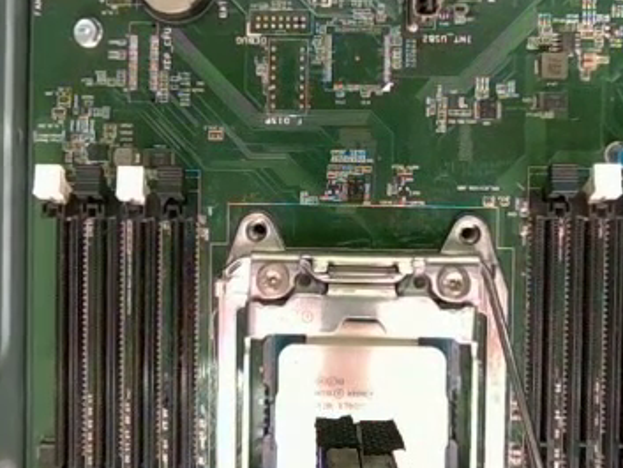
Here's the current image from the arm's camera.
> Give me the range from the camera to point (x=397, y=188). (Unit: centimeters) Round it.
18 cm
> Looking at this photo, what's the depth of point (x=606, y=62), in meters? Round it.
0.18 m
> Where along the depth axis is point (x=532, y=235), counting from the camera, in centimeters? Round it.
18 cm
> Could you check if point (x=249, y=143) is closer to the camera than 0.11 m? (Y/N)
N
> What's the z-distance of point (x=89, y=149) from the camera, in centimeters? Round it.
19 cm
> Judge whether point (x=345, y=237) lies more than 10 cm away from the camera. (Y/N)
Y
